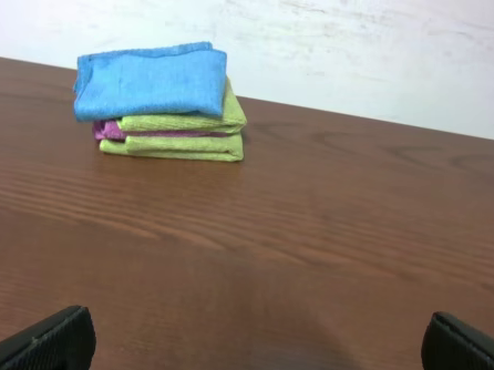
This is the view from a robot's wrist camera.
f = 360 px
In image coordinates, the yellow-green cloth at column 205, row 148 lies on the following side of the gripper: left.
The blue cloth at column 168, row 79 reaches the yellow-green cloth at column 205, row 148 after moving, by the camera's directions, 0.04 m to the right, 0.08 m down and 0.02 m forward.
